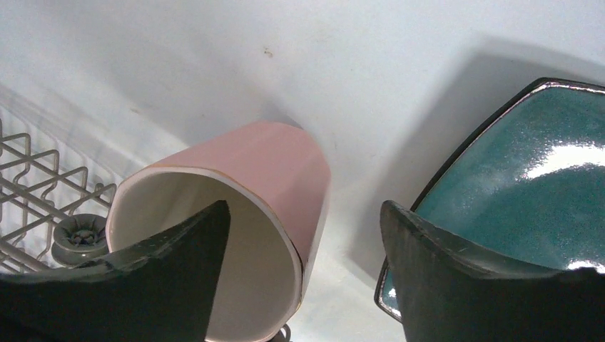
Estimate the straight-line distance from the gripper tips to the dish rack at (56,187). (Unit: millimeters) No need to be exact. Reply in plain English.
262 millimetres, roughly.
Which way is the dark teal squarish plate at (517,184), left or right of the gripper jaws? Reply in plain English.
Going by the photo, right.
how far till the fingertips are even with the dark teal squarish plate
(Unit: millimeters) No need to be exact. Reply in plain English.
Approximately 19 millimetres.
